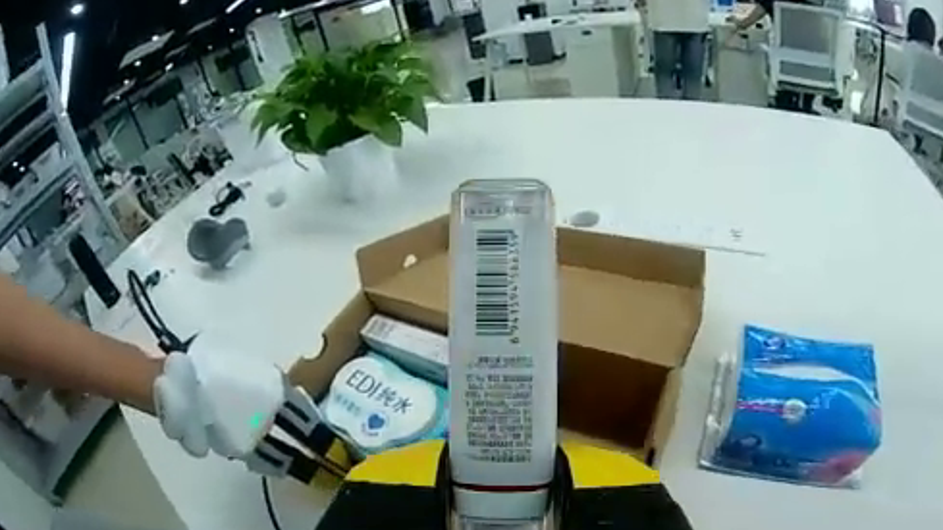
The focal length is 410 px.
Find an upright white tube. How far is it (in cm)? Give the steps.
Pixel: (502, 353)
Endpoints: (450, 391), (556, 391)
Span in the image = 556 - 450 = 106 px
True span ≈ 2.6 cm
Depth = focal length · true span / span in the image = 410 · 2.6 / 106 = 10.1 cm
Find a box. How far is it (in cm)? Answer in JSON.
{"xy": [616, 313], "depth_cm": 33.1}
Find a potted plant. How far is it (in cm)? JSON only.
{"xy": [350, 99], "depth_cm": 65.2}
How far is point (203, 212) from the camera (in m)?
1.054
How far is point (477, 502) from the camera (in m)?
0.093
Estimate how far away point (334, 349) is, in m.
0.353
